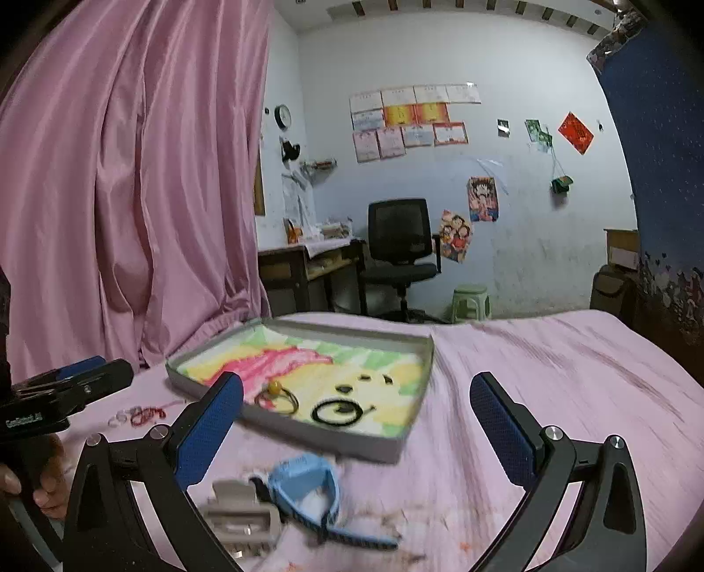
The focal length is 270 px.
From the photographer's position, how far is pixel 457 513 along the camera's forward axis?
0.137 meters

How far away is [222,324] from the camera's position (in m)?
0.917

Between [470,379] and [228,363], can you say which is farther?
[228,363]

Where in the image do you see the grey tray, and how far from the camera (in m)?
[396,446], 0.202 m

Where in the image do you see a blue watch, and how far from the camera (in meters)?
[303,484], 0.171 meters

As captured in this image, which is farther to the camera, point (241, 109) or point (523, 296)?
point (523, 296)

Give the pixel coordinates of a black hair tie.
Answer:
[336, 413]

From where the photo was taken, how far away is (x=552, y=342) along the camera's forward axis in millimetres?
377

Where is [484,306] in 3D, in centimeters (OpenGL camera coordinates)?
(92.1, -7.0, -176.6)

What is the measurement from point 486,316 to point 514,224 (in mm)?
784

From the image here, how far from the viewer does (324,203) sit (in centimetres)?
219.6

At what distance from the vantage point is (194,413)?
71 mm

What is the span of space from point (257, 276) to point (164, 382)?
83.6 cm

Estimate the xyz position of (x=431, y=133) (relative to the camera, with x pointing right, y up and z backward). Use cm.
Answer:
(63.0, 133.1, -184.5)

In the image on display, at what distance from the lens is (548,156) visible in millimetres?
1601

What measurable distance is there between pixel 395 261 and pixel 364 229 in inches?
15.52

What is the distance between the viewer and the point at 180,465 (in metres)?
0.054

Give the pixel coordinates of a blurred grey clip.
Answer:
[240,519]

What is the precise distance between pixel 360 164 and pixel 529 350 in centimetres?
206.8

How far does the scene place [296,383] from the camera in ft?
1.150

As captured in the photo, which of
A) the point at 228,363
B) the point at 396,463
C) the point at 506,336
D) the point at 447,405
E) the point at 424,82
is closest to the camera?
the point at 396,463

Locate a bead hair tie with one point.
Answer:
(276, 396)
